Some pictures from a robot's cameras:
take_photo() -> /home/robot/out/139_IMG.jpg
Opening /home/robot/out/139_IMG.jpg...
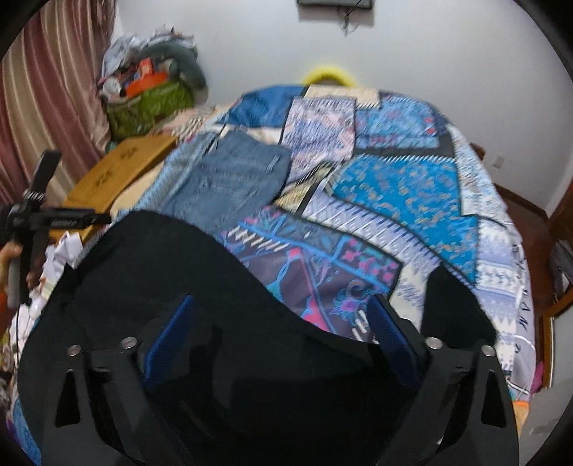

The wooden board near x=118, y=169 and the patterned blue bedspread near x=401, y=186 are 0.757 meters apart.
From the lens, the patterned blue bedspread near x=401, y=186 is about 0.274 meters away.
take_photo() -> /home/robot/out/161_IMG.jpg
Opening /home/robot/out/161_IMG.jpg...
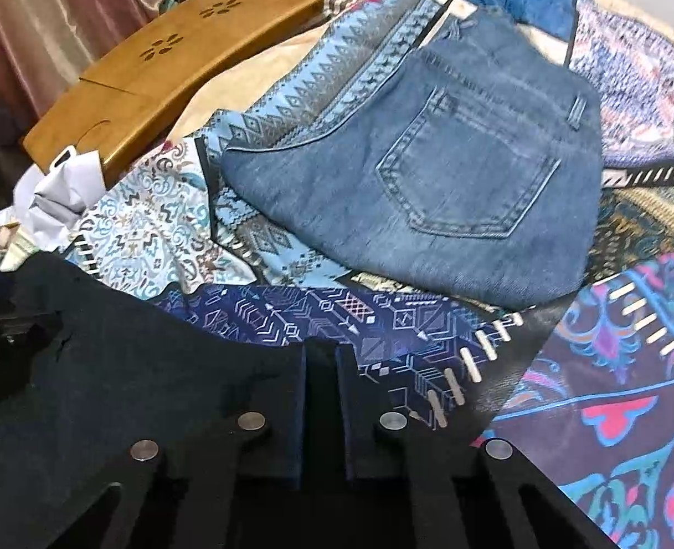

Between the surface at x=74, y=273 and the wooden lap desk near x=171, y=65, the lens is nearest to the surface at x=74, y=273.
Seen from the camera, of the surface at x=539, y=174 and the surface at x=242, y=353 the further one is the surface at x=539, y=174.
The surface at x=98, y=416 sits 0.120 meters from the camera.
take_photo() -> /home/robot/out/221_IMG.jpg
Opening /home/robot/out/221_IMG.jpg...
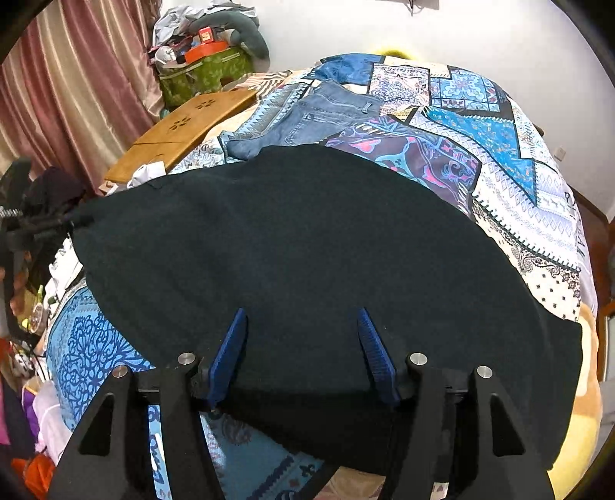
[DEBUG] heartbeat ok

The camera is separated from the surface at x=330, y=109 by 0.452 meters.
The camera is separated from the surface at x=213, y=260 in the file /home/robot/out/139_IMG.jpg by 0.204 meters.
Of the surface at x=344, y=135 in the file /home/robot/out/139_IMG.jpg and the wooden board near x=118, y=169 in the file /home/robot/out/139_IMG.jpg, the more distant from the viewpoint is the wooden board near x=118, y=169 in the file /home/robot/out/139_IMG.jpg.
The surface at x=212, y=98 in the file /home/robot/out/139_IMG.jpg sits 1.348 meters from the camera.
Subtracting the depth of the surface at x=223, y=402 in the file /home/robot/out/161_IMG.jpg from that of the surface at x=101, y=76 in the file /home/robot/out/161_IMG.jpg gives 0.286 meters.
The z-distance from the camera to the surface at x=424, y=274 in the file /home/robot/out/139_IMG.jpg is 0.215 meters.
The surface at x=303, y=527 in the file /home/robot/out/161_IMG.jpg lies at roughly 0.064 meters from the camera.
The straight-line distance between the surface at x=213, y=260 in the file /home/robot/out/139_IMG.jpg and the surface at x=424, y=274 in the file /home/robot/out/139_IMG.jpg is 0.232 meters.
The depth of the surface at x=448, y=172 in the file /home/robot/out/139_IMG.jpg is 0.317 meters.
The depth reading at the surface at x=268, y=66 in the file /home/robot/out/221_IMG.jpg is 1.310 meters.
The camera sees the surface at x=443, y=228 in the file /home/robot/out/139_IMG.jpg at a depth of 0.248 meters.
